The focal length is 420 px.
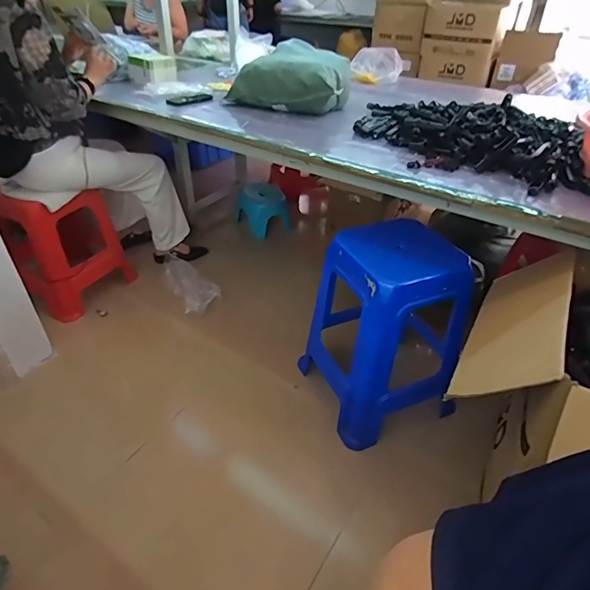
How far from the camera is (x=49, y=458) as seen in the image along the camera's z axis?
116.0 centimetres

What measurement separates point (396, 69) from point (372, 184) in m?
1.064

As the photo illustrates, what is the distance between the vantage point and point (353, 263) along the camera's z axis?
1090mm

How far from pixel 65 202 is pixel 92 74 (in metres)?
0.423

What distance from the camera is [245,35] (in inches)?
73.27

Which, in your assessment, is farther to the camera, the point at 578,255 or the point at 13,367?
the point at 13,367

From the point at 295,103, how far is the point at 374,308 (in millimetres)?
729

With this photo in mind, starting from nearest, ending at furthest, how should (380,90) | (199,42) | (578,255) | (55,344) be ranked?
(578,255), (55,344), (380,90), (199,42)

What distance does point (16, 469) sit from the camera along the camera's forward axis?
1.112 m

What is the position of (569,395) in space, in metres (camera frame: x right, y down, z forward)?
(0.400, 0.147, 0.619)

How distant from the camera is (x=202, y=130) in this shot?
4.324 feet

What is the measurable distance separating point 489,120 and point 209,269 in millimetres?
1200

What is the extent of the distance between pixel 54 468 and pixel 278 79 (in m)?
1.291

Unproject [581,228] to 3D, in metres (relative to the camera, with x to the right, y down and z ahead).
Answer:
(0.576, -0.134, 0.854)

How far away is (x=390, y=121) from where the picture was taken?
1280 mm

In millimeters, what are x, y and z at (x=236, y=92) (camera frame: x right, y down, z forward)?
(-195, -673, 1412)

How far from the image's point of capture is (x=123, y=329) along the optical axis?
5.592 feet

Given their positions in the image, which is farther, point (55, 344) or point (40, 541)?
point (55, 344)

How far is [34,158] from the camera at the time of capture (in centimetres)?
132.4

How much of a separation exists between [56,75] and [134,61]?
1.542 feet

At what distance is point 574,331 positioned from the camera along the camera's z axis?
89.1 cm

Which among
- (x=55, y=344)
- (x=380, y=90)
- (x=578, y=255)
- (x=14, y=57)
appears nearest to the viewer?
(x=578, y=255)

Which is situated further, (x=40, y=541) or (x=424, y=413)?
(x=424, y=413)
